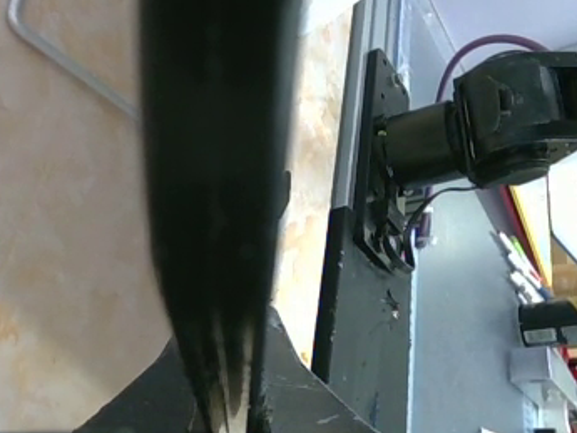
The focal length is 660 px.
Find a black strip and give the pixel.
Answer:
(216, 87)

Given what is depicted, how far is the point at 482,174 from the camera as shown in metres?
0.484

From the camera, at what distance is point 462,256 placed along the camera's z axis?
70.3 cm

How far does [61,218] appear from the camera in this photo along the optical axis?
9.77 inches

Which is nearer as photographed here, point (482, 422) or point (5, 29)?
point (5, 29)

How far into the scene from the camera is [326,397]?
0.318 ft

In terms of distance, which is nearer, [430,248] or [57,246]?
[57,246]

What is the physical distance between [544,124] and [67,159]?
332 mm

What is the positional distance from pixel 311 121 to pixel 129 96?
0.611ft

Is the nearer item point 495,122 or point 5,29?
point 5,29

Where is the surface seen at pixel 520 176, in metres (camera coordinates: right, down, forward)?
(0.165, -0.028, 0.485)

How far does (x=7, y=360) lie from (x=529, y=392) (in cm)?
73.1

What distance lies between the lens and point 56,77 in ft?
0.853

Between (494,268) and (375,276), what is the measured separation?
1.198 ft

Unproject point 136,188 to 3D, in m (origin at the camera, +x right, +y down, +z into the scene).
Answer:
(-0.069, -0.013, 0.290)

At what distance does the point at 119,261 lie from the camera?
0.892 ft

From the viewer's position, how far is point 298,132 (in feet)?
1.450

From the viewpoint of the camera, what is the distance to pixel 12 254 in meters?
0.225
